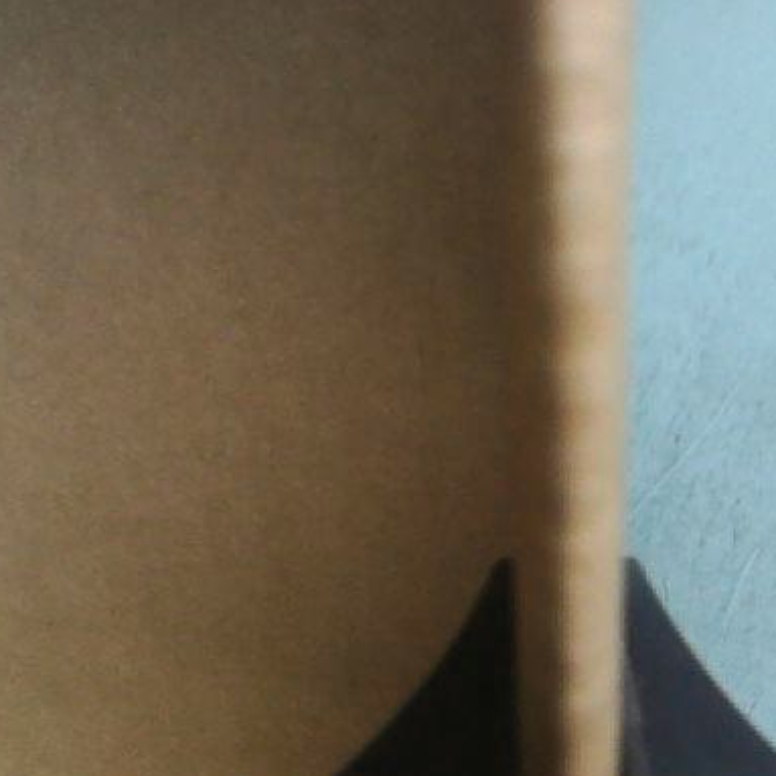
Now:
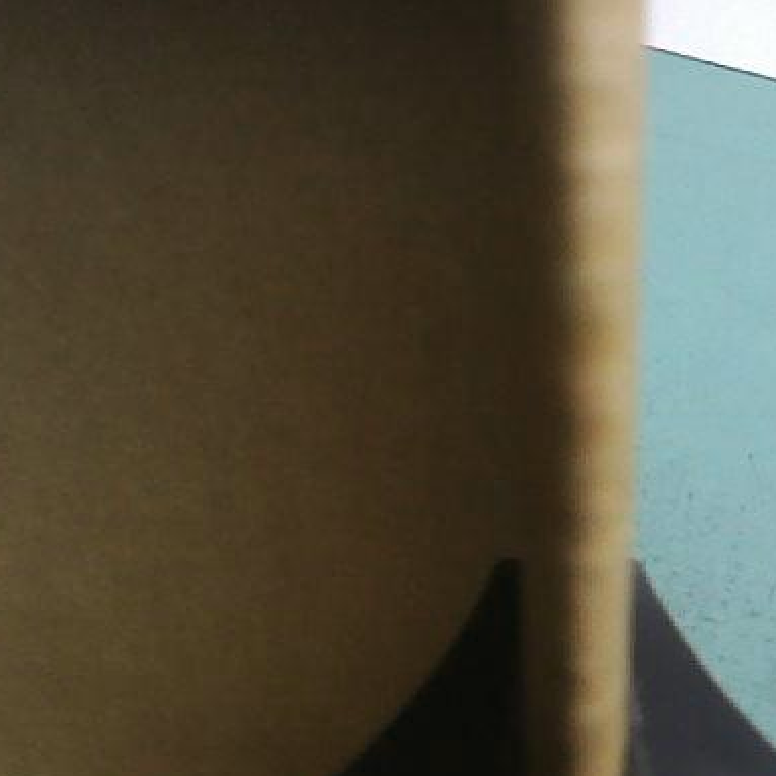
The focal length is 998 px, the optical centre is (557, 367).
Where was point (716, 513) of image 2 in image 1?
out of view
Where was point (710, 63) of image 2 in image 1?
out of view
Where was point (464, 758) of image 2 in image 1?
on the gripper
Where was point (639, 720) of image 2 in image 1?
on the gripper
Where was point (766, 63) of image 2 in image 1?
out of view
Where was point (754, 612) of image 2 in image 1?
out of view
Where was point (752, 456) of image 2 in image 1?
out of view
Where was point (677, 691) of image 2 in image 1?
on the gripper
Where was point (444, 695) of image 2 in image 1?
on the gripper
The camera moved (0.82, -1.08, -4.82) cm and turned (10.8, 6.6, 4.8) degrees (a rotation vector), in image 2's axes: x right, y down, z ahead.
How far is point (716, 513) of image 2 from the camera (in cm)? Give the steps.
In image 1: out of view, so can't triangulate
Estimated depth ≈ 44.3 cm
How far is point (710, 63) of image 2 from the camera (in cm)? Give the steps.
In image 1: out of view, so can't triangulate
Estimated depth ≈ 54.8 cm
